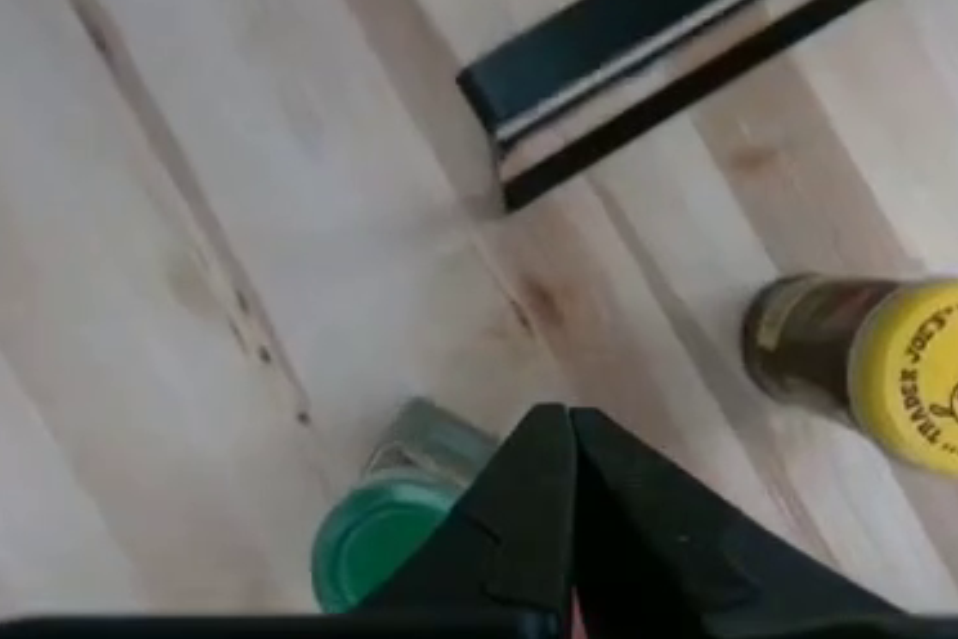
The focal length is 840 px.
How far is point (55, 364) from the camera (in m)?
0.308
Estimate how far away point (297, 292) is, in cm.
30.7
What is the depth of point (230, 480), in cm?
31.0
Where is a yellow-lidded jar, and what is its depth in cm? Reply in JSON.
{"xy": [925, 359], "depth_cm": 19.8}
